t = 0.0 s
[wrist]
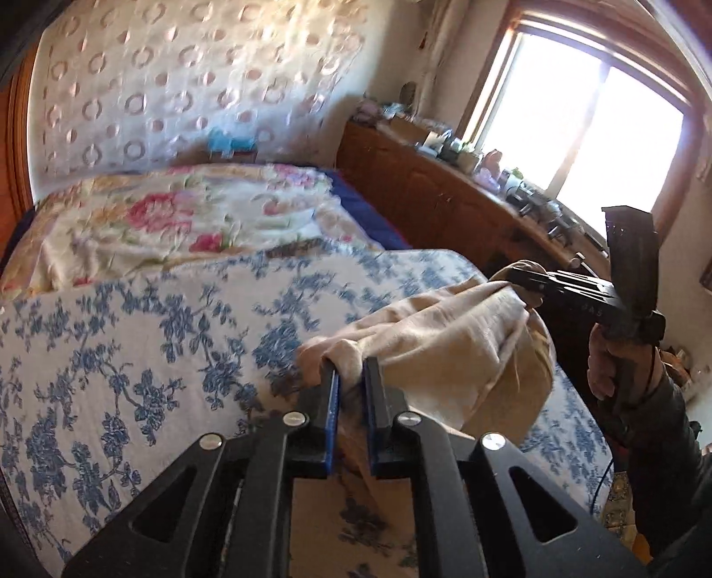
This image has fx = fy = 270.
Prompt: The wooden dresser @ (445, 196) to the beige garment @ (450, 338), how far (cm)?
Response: 140.4

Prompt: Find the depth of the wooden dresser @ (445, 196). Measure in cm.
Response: 136.4

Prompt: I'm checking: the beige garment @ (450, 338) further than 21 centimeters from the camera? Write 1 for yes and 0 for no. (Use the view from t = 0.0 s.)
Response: 0

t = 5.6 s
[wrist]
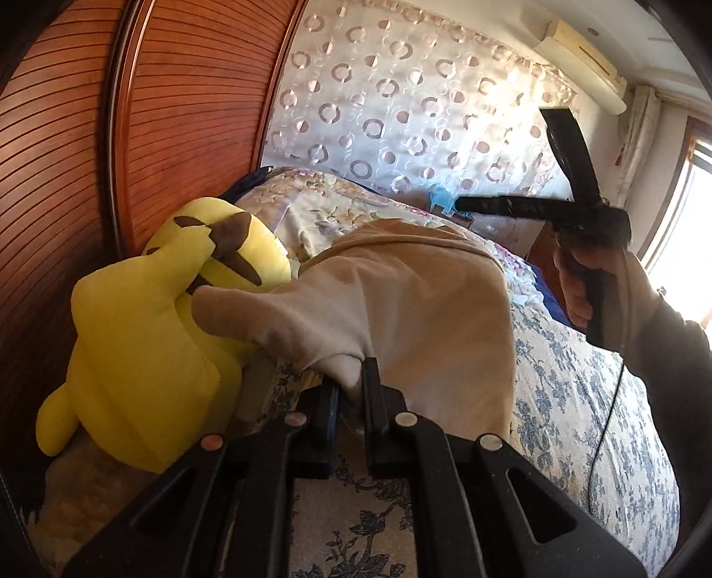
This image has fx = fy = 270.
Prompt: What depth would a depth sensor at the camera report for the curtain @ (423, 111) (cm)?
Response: 149.4

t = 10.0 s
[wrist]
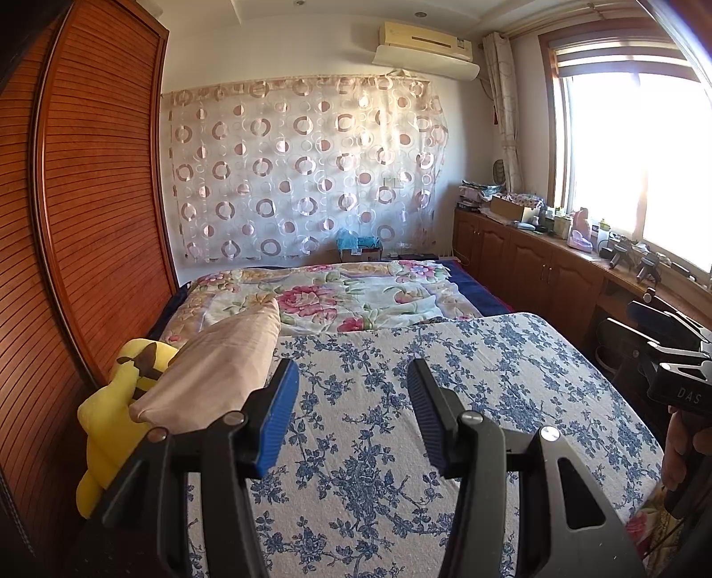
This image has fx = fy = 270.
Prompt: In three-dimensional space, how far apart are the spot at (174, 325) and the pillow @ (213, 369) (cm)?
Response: 74.1

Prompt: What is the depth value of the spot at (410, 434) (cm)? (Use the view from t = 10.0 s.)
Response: 28.7

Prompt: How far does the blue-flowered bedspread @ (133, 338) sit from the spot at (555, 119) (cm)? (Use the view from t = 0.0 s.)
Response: 205.7

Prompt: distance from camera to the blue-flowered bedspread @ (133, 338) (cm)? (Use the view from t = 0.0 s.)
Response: 16.4

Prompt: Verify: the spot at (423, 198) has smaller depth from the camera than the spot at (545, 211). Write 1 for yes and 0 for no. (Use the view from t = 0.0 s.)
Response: 0

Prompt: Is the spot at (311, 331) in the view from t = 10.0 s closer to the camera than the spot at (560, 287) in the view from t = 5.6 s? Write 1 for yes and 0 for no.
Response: 1

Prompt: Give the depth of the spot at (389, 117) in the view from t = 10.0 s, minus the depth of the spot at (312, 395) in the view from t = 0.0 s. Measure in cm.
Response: 169.6

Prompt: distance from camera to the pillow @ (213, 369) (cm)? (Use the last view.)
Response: 32.0

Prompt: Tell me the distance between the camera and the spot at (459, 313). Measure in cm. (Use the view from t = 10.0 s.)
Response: 106.0

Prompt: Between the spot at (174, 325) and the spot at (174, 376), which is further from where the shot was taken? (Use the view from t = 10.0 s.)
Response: spot at (174, 325)

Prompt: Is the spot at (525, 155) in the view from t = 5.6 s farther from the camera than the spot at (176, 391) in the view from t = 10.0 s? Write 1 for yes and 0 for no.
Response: 1

